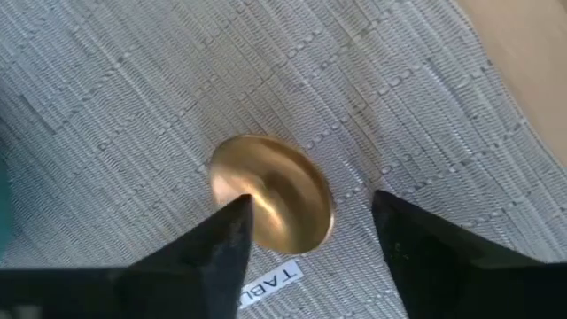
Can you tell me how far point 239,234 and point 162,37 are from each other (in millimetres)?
80

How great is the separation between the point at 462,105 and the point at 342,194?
51 millimetres

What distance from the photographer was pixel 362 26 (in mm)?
95

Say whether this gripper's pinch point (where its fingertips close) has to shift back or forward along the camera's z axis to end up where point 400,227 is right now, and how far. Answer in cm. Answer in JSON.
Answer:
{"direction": "back", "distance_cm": 2.4}

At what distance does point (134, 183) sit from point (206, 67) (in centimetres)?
6.1

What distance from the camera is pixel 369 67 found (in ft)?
0.319

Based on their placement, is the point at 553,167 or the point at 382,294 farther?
the point at 382,294

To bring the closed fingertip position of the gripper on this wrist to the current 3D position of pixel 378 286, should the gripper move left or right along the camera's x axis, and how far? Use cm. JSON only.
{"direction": "right", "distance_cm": 2.8}

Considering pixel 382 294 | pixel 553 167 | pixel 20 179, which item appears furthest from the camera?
pixel 20 179

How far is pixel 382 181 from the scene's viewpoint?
10.4 cm

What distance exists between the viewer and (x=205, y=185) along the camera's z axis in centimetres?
11.8

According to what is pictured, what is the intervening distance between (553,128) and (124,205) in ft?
0.543

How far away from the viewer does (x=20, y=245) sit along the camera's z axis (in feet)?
0.495

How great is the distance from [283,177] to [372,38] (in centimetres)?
5.6

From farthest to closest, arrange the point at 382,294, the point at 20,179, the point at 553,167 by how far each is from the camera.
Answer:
the point at 20,179 > the point at 382,294 > the point at 553,167

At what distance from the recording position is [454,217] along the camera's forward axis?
10.2 centimetres

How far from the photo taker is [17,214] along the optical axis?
14.7 cm

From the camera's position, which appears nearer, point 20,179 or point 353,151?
point 353,151

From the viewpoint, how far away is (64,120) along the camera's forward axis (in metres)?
0.126

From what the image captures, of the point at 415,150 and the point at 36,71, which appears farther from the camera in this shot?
the point at 36,71

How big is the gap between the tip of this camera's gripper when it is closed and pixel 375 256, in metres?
0.032

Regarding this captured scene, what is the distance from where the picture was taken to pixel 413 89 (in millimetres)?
96

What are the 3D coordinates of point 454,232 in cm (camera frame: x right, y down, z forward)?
(4.4, 1.9, 7.2)

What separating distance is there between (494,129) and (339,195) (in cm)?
5.6

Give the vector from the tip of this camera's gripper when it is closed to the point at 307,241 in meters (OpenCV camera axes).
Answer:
(-0.001, 0.013, 0.000)

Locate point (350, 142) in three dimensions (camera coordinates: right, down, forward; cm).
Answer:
(2.5, -0.6, 10.4)

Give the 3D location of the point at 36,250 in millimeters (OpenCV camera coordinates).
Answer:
(-128, 48, 148)
